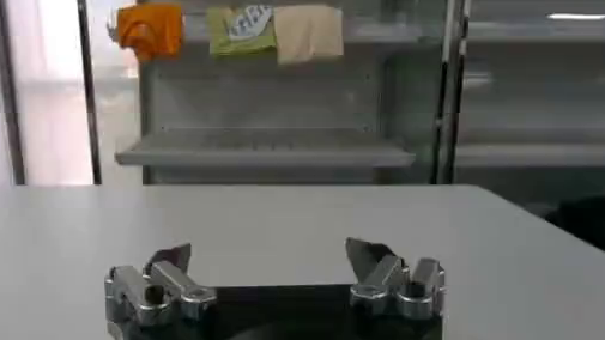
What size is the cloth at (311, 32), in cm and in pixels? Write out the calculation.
Actual span: about 18.5 cm
Edge pixels: (276, 35), (342, 31)
Span in pixels = sqrt((342 - 276)^2 + (35 - 31)^2) = 66 px
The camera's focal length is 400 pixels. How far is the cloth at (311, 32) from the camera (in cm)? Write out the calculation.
Depth = focal length * actual span / span in pixels = 400 * 18.5 / 66 = 112.1 cm
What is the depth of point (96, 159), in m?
1.094
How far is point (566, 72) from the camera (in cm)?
147.8
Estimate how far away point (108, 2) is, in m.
1.652
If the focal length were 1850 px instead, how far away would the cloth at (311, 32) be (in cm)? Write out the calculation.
Depth = focal length * actual span / span in pixels = 1850 * 18.5 / 66 = 518.6 cm
